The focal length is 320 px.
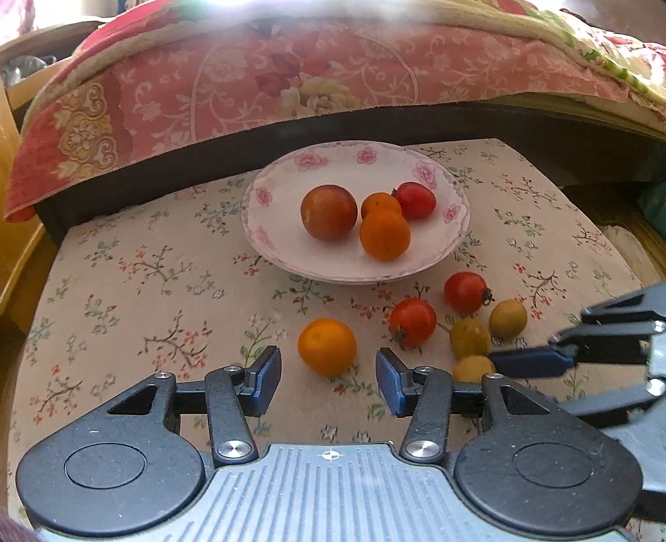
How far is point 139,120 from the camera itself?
0.264 meters

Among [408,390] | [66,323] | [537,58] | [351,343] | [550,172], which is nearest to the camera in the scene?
[408,390]

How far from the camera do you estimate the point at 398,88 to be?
1.016 feet

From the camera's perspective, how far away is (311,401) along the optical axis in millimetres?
171

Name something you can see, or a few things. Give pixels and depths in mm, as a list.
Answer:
- large red-orange fruit (329, 211): 226 mm
- floral tablecloth (139, 269): 244 mm
- flowered plate (275, 214): 261 mm
- pink flowered quilt (246, 85): 277 mm
- red tomato (416, 200): 244 mm

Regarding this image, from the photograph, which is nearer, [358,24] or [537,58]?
[358,24]

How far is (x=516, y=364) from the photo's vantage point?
149 millimetres

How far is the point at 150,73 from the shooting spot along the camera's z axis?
9.61 inches

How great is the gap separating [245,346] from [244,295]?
0.139ft

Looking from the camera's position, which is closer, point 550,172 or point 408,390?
point 408,390

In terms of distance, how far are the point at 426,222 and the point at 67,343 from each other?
316 mm

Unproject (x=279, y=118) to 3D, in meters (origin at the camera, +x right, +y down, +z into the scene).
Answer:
(-0.054, -0.158, 0.301)

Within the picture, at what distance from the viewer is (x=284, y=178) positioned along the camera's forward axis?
28.3 cm

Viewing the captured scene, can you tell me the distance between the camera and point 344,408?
16.8 centimetres

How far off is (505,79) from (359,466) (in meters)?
0.453

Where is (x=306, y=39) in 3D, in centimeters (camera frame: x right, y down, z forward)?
(-2.6, -23.9, 26.6)

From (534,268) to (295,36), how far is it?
31.6 cm

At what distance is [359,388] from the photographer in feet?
0.577
